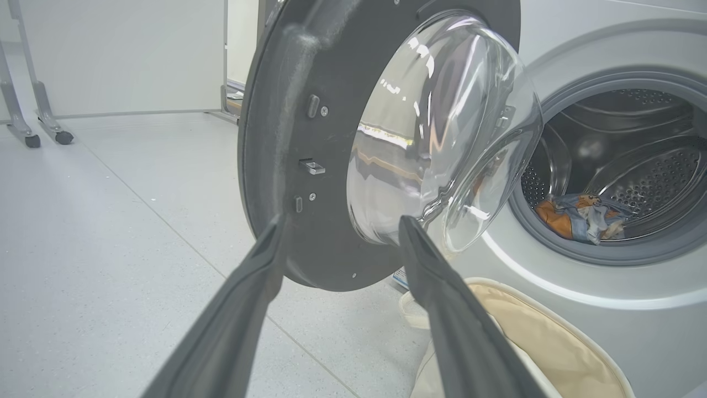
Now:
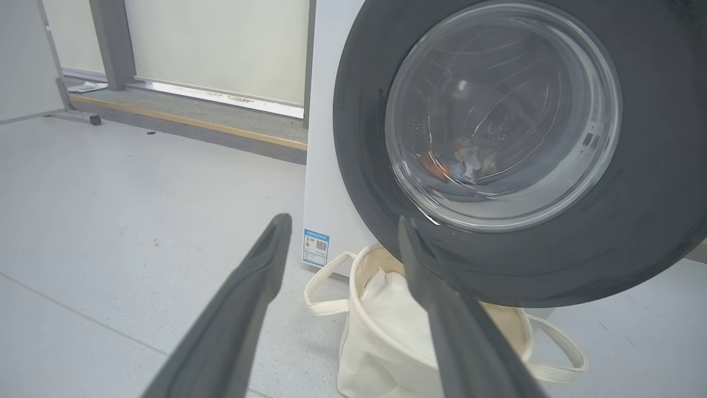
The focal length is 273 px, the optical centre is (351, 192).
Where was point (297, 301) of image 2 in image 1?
[382, 312]
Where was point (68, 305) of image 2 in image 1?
[205, 258]
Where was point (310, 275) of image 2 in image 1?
[397, 291]
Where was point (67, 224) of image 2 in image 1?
[212, 197]
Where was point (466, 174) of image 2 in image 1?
[589, 232]
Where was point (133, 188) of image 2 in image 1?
hidden
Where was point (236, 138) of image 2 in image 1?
hidden
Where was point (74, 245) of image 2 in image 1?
[215, 214]
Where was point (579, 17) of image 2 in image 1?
out of view
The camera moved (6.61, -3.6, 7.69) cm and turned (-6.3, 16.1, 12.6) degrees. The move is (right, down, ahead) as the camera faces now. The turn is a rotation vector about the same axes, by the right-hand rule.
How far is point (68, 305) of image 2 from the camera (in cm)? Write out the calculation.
In image 1: (205, 258)
Lens distortion: too large to triangulate
Estimated depth ≈ 59.5 cm
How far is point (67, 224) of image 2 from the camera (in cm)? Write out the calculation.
In image 1: (212, 197)
Lens distortion: too large to triangulate
Estimated depth ≈ 82.8 cm
